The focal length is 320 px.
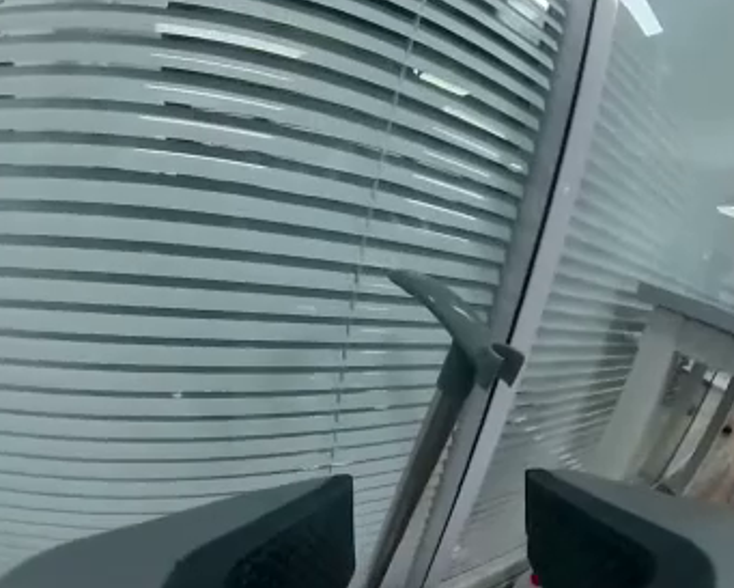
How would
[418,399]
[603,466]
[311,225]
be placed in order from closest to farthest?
[311,225], [418,399], [603,466]

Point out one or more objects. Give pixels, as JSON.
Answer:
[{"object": "handle", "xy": [444, 408]}]

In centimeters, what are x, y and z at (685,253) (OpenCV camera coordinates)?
(52.3, -8.1, 37.9)

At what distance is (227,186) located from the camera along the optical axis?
208 millimetres

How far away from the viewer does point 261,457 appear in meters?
0.261

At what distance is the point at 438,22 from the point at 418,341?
261mm

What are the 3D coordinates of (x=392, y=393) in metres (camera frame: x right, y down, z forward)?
(0.021, 0.089, 0.285)

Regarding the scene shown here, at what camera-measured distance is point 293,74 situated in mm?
195

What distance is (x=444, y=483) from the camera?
34.1cm

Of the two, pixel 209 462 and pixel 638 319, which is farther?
pixel 638 319

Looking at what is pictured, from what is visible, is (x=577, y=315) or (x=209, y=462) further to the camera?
(x=577, y=315)

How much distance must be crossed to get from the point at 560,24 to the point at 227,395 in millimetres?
435

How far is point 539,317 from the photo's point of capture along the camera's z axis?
11.49 inches

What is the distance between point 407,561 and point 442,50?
0.576 m

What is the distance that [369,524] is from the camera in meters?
0.319

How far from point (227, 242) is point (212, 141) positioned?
0.208 ft

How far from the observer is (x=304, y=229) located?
231 mm

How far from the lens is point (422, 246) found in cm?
25.9
